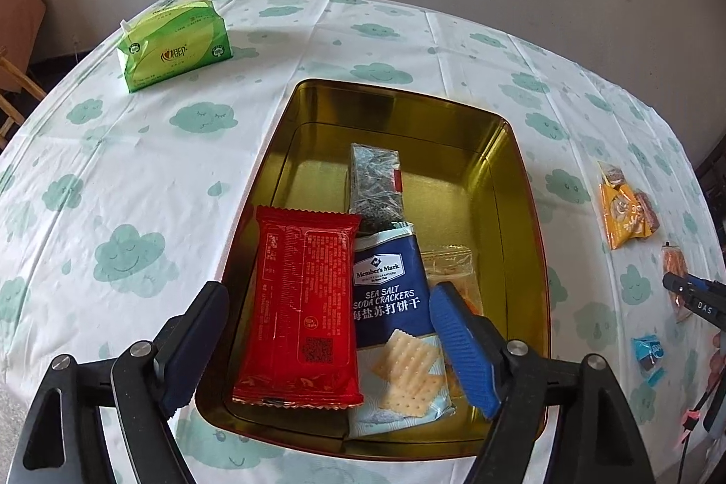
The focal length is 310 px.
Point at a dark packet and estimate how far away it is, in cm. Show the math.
Location: (374, 184)
Opposite edges: (349, 190), (402, 184)
Size in the image = sqrt((402 - 349)^2 + (190 - 184)^2) = 53 px
Actual size ≈ 3.6 cm
Depth = focal length * actual size / size in the image = 310 * 3.6 / 53 = 21.1 cm
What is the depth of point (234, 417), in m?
0.138
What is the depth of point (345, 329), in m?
0.144
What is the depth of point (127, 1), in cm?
105.7
